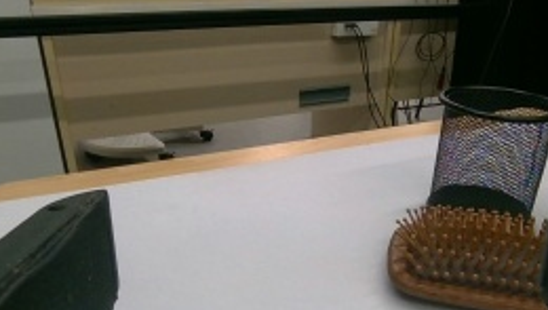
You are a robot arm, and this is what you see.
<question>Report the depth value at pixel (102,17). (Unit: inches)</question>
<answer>The estimated depth of pixel (102,17) from the camera is 41.7 inches.</answer>
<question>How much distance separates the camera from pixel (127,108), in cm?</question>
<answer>The distance between the lens and pixel (127,108) is 145.4 centimeters.</answer>
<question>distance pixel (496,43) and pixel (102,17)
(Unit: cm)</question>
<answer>The distance of pixel (496,43) from pixel (102,17) is about 115.7 centimeters.</answer>
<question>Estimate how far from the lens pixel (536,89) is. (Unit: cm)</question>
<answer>Pixel (536,89) sits 155.4 centimeters from the camera.</answer>
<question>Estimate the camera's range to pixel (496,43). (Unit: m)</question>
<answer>The camera is separated from pixel (496,43) by 1.445 meters.</answer>
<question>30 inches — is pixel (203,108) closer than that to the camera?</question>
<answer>nope</answer>
